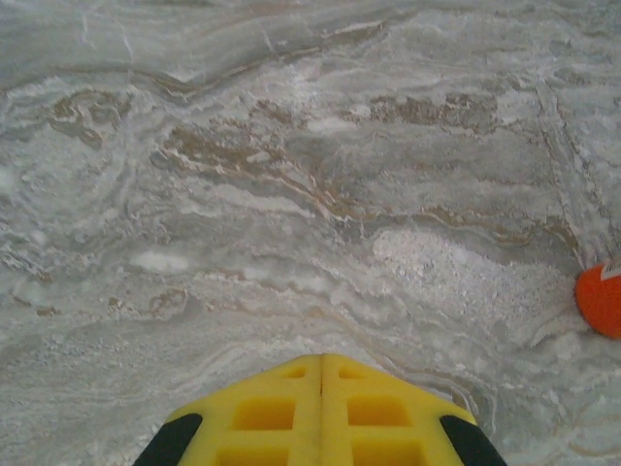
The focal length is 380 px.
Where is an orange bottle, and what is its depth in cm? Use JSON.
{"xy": [598, 286], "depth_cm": 25.6}
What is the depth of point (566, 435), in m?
0.235
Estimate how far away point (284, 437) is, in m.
0.061
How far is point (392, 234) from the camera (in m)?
0.266
